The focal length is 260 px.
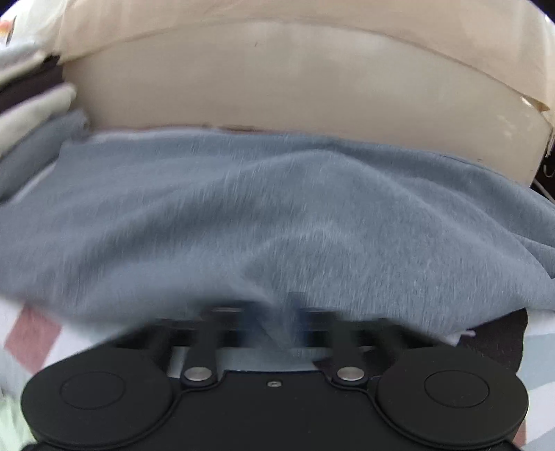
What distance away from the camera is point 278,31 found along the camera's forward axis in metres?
0.364

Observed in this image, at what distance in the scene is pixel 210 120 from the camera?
0.500 m

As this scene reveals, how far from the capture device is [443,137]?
0.411 meters

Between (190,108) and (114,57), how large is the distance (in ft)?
0.887

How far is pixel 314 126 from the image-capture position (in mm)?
466

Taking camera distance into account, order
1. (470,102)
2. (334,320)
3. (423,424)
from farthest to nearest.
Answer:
1. (470,102)
2. (334,320)
3. (423,424)

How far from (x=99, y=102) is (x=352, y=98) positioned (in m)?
0.624

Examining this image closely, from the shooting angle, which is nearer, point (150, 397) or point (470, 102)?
point (150, 397)

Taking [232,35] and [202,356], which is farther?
[232,35]

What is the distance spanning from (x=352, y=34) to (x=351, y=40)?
0.012 m

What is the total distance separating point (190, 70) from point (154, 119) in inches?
5.99

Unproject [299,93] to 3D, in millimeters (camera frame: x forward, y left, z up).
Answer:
(434, -52, 274)

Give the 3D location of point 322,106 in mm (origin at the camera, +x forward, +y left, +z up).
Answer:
(440, -94, 249)

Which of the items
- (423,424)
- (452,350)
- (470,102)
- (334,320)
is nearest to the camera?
(423,424)

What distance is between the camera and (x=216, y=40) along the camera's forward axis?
15.32 inches

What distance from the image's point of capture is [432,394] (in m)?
0.043

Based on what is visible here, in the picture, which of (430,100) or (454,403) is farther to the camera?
(430,100)

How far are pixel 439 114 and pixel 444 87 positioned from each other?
2.34 inches

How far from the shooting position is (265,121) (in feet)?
1.579

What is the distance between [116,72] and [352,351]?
705mm

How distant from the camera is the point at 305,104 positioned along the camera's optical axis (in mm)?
445

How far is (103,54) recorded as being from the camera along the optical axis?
0.410 metres

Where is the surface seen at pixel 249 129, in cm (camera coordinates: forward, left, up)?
(49.8, 4.9, 22.3)
